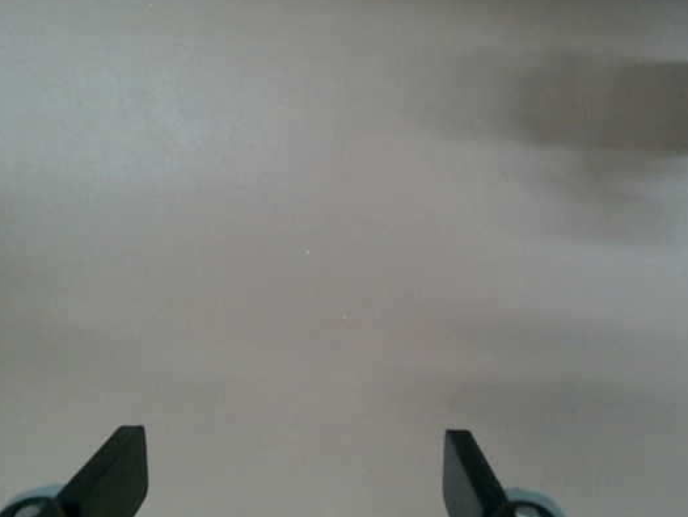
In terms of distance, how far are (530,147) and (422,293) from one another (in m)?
0.20

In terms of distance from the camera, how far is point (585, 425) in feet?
1.95

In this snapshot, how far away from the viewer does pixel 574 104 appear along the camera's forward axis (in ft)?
1.82

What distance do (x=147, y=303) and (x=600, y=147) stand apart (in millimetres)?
541

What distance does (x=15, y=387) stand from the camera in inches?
23.62

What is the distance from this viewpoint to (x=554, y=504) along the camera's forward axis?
60.5cm

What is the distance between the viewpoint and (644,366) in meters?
0.59

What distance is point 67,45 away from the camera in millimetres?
553

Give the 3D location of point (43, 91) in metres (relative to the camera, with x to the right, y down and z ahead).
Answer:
(-0.338, -0.188, 0.559)

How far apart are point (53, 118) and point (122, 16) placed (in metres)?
0.14

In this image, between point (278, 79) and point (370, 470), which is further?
point (370, 470)

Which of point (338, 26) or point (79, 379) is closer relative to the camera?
point (338, 26)

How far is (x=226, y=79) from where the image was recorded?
0.56m

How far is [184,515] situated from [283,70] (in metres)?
0.54

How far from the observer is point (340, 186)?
56.7 cm

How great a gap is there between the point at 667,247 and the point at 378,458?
409mm

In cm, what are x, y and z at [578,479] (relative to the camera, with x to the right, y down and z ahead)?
(27.8, 26.2, 60.2)

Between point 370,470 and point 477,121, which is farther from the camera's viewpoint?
point 370,470

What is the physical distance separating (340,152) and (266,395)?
294 millimetres

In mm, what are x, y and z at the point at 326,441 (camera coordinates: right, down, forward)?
(-20, 217, 602)

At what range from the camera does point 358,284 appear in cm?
57.9
